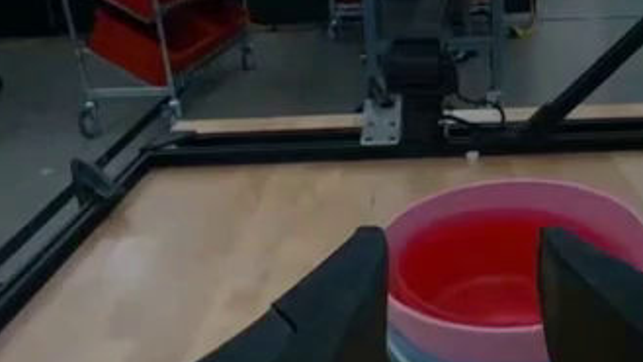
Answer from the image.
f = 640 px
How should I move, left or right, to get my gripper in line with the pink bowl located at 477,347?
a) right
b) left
a
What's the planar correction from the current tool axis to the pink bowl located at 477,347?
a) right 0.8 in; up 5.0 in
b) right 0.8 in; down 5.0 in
b
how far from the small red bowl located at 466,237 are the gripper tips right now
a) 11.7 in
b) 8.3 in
a
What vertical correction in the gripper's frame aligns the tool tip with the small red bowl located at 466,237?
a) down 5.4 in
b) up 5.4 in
a
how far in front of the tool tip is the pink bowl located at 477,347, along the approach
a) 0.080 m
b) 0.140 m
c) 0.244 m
b
